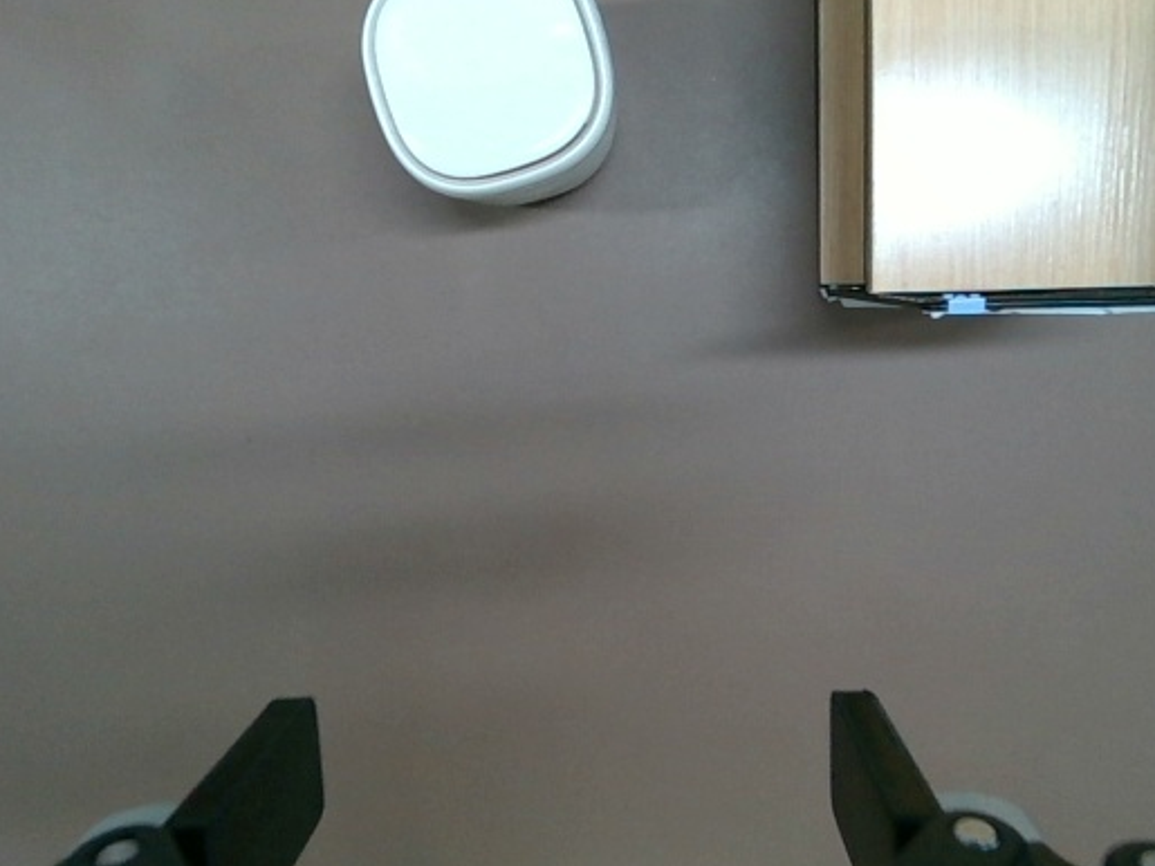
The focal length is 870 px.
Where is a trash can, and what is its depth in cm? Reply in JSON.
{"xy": [490, 68], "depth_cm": 46.4}
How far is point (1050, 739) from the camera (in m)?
0.638
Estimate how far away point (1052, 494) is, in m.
0.616
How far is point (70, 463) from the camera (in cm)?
64.7
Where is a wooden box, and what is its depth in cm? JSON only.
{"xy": [1021, 72], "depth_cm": 43.2}
